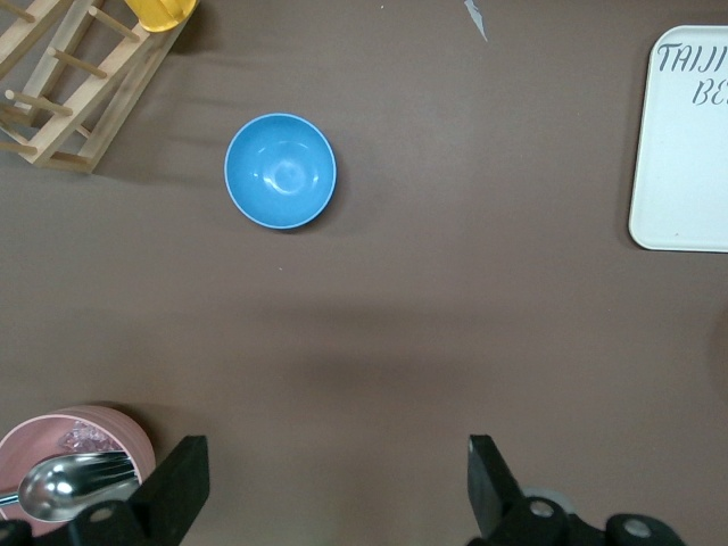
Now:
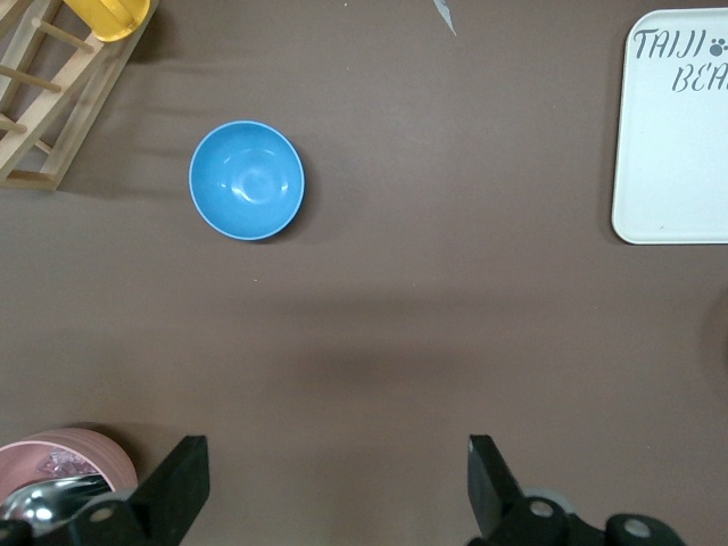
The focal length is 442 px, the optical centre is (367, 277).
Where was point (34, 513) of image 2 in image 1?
[55, 487]
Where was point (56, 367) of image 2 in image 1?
[80, 346]
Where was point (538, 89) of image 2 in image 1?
[564, 96]
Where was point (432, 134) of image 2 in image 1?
[460, 135]
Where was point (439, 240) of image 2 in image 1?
[461, 238]
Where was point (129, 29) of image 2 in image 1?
[175, 20]
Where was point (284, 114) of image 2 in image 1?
[318, 109]
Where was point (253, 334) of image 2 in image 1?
[275, 322]
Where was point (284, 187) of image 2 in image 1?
[315, 179]
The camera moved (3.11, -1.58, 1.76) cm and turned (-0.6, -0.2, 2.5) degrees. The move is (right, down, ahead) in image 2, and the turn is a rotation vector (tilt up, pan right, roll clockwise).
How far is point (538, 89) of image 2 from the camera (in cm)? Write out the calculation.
Match in image 1: (564, 96)
Lens distortion: small
With the camera's turn undone = (564, 96) rotated by (0.6, 0.2, -2.5) degrees = (558, 82)
Disparity in x = 558 - 538 = 20 px
Pixels from centre = 558 - 367 = 191 px
Depth = (focal length * move right - pixels from centre * move ahead) / disparity = (442 * 3.11 - 191 * 1.76) / 20 = (1374.62 - 336.16) / 20 = 1038.46 / 20 = 51.9 cm
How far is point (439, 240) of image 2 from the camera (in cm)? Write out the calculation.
Match in image 1: (461, 238)
Lens distortion: small
With the camera's turn undone = (461, 238) rotated by (0.6, 0.2, -2.5) degrees = (461, 229)
Disparity in x = 461 - 439 = 22 px
Pixels from centre = 461 - 367 = 94 px
Depth = (focal length * move right - pixels from centre * move ahead) / disparity = (442 * 3.11 - 94 * 1.76) / 22 = (1374.62 - 165.44) / 22 = 1209.18 / 22 = 55.0 cm
